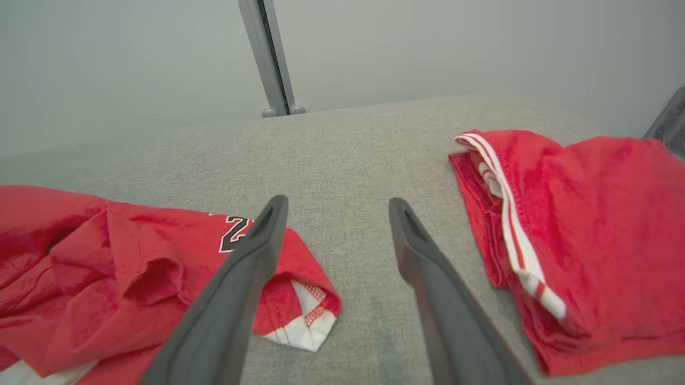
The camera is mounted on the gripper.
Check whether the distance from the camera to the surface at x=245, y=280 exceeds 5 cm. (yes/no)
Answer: Yes.
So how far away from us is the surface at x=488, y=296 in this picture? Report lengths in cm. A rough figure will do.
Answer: 16 cm.
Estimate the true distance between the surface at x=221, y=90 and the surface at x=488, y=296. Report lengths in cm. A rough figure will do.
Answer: 66 cm.
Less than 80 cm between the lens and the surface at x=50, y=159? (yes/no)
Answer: Yes.
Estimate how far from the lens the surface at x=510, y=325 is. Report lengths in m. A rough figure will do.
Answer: 0.14 m.
